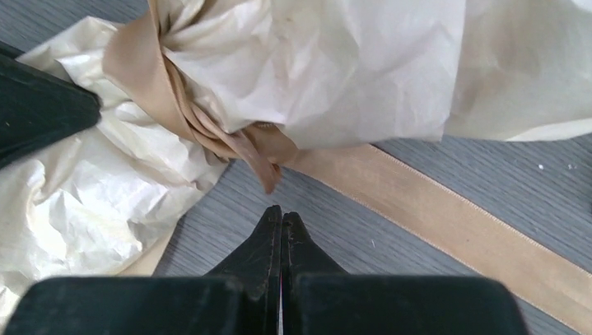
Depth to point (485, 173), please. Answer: 6.2 inches.
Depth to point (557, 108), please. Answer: 3.6 inches.
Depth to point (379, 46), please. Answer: 3.2 inches.
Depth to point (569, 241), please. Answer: 6.3 inches.
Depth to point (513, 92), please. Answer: 3.6 inches.
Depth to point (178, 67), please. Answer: 4.2 inches.
